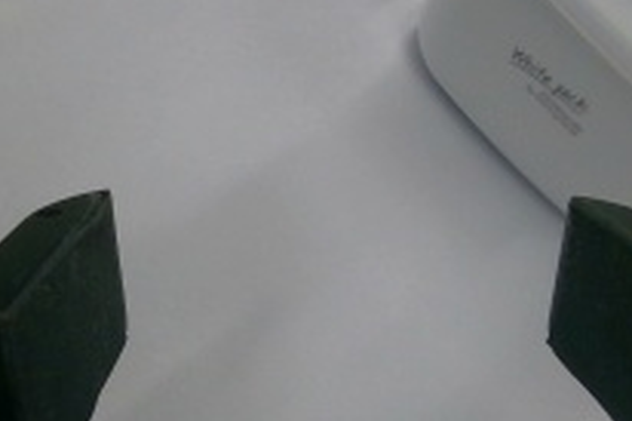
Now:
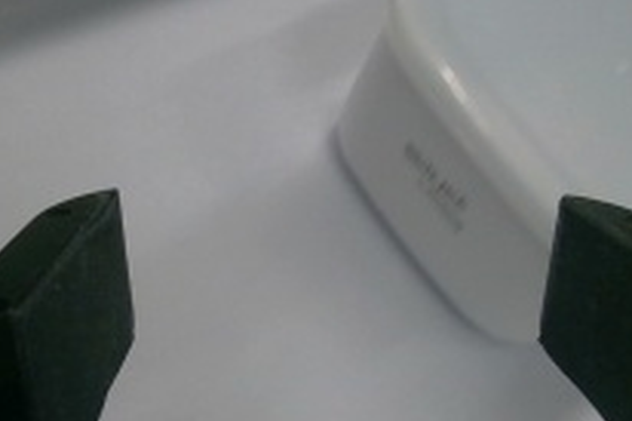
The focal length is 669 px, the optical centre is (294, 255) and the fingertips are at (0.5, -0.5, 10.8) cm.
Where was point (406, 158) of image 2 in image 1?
[513, 63]
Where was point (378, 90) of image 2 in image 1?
out of view
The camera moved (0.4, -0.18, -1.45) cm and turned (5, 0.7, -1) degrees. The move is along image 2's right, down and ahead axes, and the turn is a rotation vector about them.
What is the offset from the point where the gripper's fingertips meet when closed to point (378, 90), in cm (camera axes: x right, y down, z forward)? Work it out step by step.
In image 1: out of view, so can't triangulate
Depth by eye ~ 19.2 cm
Right of the camera = (x - centre x) * depth / focal length = (378 - 294) * 19.2 / 669 = 2.4 cm
Down from the camera = (y - centre y) * depth / focal length = (90 - 255) * 19.2 / 669 = -4.7 cm
From the fingertips = (right, down, depth) - fingertips = (2.4, -4.7, 19.2) - (0.5, -0.5, 10.8) = (1.9, -4.2, 8.4) cm
Would the fingertips close on that exact spot? no
